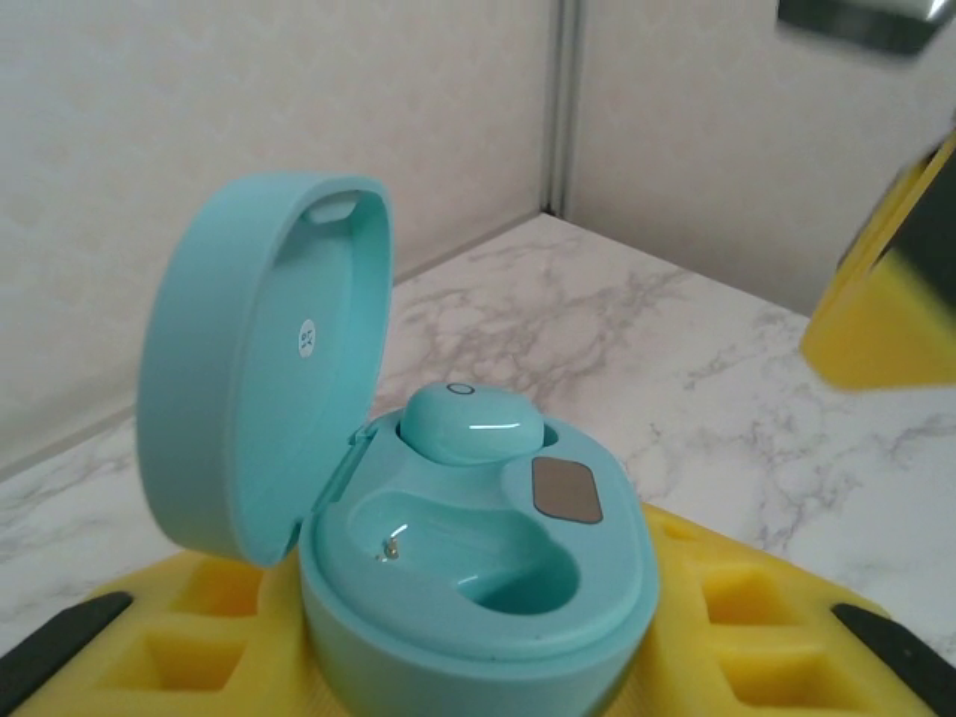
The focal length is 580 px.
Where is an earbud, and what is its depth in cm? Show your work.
Position in the image: (459, 424)
Endpoints: (401, 424), (542, 424)
Span in pixels = 542 - 401 = 141 px
Physical span ≈ 2.1 cm
Depth = focal length × physical span / span in pixels = 580 × 2.1 / 141 = 8.6 cm
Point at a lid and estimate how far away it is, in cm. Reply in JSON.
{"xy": [260, 366], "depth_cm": 6.8}
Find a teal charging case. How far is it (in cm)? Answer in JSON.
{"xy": [483, 589], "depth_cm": 6.4}
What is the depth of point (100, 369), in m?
0.530
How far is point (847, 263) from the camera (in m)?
0.177
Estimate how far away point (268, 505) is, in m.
0.066
